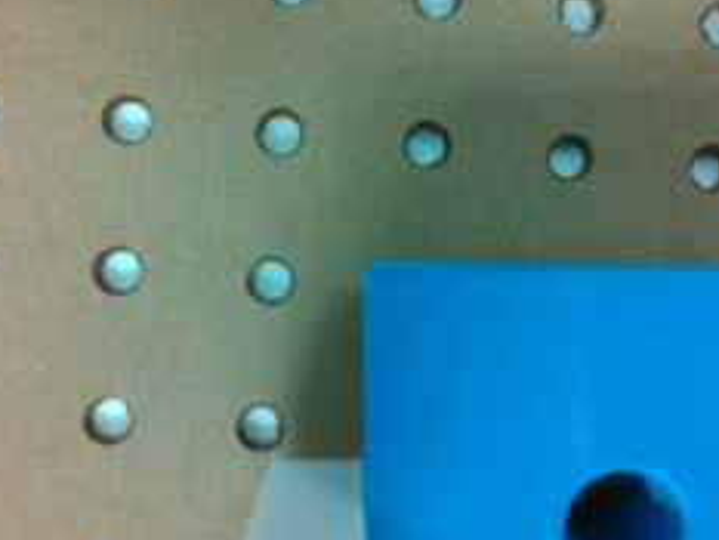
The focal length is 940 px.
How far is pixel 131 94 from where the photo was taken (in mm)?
159

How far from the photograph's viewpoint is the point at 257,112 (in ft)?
0.527

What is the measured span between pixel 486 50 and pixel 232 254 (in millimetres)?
56

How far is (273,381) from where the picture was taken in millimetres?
164

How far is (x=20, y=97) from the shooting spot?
158 mm

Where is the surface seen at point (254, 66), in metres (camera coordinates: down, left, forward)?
(-0.035, 0.018, 0.160)

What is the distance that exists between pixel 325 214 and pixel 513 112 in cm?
3.7

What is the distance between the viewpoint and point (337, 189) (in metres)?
0.162

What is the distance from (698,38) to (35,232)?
0.119 meters

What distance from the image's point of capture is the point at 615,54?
0.165m

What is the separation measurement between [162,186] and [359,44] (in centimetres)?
4.1

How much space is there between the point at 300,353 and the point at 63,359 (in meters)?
0.040

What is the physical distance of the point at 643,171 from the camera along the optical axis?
0.166 metres

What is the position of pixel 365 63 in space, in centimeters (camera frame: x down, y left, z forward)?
(-3.5, -0.1, 16.1)

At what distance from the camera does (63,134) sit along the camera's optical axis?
0.520 ft

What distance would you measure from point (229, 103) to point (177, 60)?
0.037 feet

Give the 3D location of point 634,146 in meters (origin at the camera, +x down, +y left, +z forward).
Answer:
(-0.022, -0.048, 0.166)

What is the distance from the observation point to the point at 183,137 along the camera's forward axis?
6.30 inches
